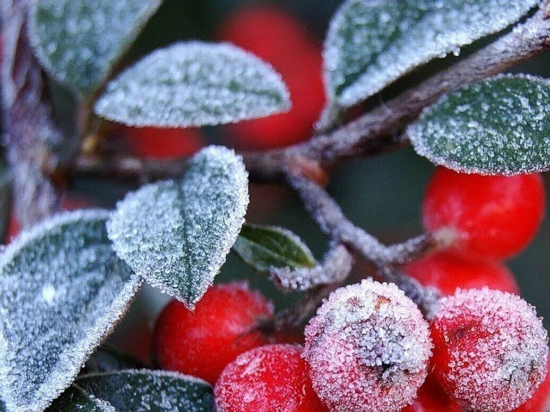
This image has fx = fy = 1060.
The depth at the cluster of red berry at (386,347) is 2.5 inches.
The pink frosted berry at (367,350) is at a depth of 2.5 inches.
